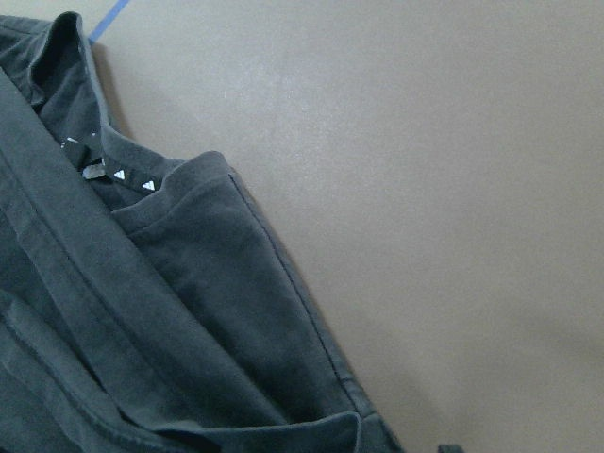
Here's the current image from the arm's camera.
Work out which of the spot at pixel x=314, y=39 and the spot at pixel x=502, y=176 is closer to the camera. spot at pixel x=502, y=176
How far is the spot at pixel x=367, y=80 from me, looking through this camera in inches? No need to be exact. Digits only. 9
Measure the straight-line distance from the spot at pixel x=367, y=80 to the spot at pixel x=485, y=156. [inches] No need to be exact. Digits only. 3
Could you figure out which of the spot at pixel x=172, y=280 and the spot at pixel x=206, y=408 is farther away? spot at pixel x=172, y=280
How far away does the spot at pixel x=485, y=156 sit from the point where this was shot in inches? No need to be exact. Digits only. 7
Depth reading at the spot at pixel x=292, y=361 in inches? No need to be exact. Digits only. 7
